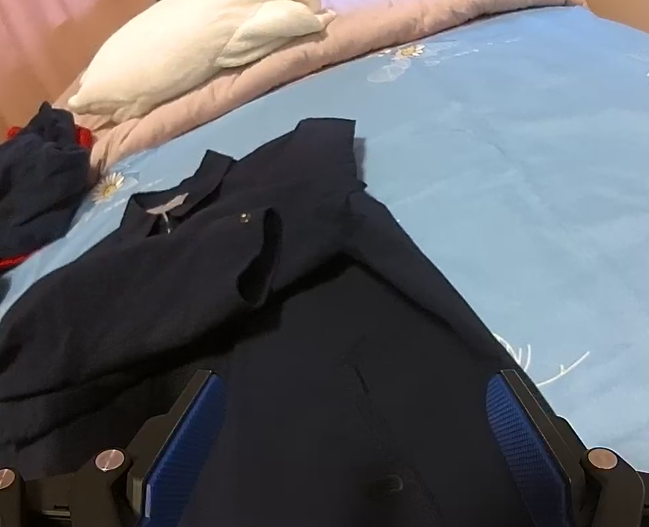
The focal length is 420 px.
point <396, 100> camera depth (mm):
479
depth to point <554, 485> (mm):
64
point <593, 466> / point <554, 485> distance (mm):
9
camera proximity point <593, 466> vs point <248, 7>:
point <593, 466>
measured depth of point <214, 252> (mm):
306
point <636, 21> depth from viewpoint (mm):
712
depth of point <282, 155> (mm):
429
